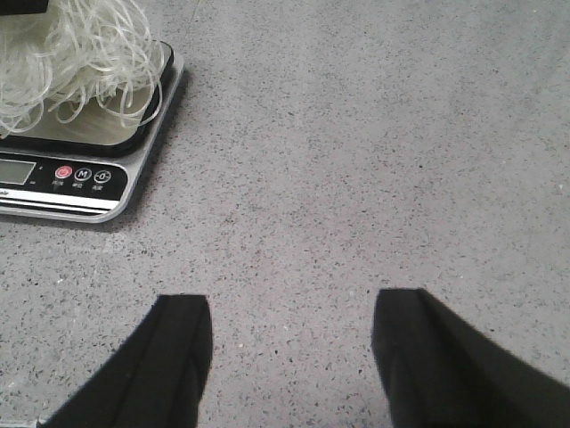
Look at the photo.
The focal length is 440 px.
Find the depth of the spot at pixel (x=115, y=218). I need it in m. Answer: Close to 0.328 metres.
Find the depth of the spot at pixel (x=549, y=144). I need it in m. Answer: Close to 0.400 metres.
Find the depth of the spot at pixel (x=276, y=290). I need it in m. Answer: Close to 0.298 metres.
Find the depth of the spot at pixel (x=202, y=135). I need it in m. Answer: Close to 0.389 metres.
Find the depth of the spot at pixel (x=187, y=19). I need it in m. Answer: Close to 0.506 metres.
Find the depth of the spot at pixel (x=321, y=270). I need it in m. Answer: Close to 0.309 metres.
